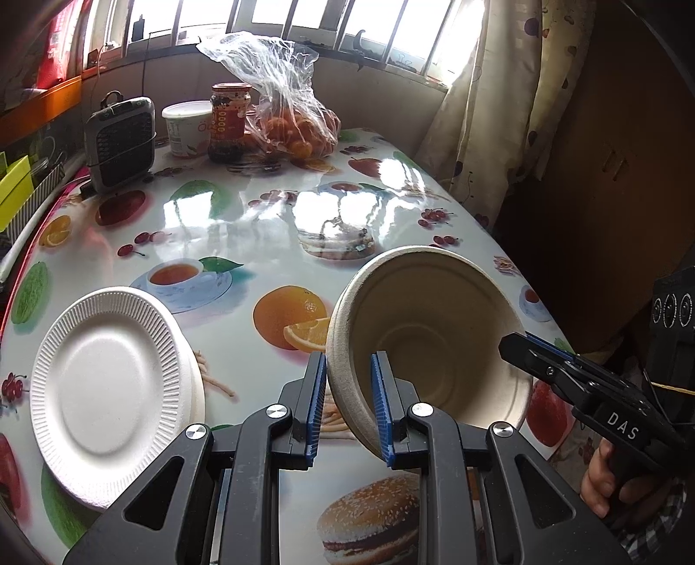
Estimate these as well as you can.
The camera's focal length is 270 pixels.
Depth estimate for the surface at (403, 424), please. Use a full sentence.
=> The scene depth at the surface at (403, 424) is 74 millimeters.
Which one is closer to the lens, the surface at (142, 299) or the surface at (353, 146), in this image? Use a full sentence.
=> Between the surface at (142, 299) and the surface at (353, 146), the lens is nearest to the surface at (142, 299).
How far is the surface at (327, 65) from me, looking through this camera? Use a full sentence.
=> From where the picture was taken, the surface at (327, 65) is about 493 millimeters away.
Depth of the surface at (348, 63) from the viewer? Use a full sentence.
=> The distance between the lens and the surface at (348, 63) is 502 millimeters.
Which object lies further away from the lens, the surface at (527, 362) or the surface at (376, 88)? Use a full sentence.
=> Measured from the camera, the farther of the surface at (527, 362) and the surface at (376, 88) is the surface at (376, 88).
